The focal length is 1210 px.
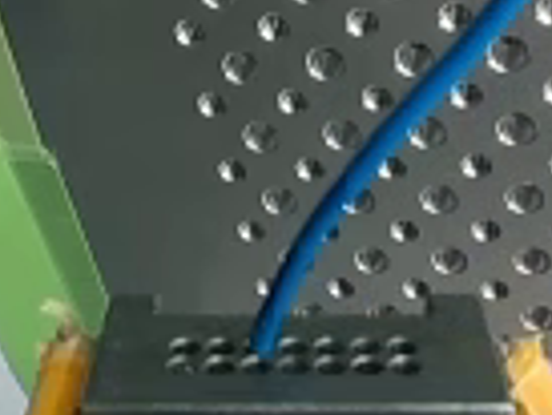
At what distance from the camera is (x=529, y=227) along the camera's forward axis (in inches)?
11.63

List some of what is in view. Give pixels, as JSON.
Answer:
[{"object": "blue cable", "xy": [473, 42]}]

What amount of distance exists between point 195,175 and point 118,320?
18.1 centimetres

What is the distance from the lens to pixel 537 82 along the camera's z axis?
267 millimetres

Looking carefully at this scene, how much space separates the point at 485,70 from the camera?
26.8 centimetres

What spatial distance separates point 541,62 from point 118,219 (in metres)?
0.123

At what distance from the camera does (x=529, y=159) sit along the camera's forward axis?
0.282 m

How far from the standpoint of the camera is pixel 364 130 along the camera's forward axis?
286 millimetres

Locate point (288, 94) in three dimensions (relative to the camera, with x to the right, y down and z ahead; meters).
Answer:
(0.003, -0.027, 0.289)

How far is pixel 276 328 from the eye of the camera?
0.122m

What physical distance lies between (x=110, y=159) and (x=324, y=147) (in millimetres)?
58

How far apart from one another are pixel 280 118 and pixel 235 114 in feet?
0.036

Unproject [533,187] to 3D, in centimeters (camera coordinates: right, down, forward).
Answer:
(6.2, -0.5, 29.0)

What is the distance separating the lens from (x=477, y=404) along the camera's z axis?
4.43 inches

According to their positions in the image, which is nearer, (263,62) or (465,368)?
(465,368)

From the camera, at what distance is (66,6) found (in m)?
0.282

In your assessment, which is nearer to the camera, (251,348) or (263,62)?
(251,348)
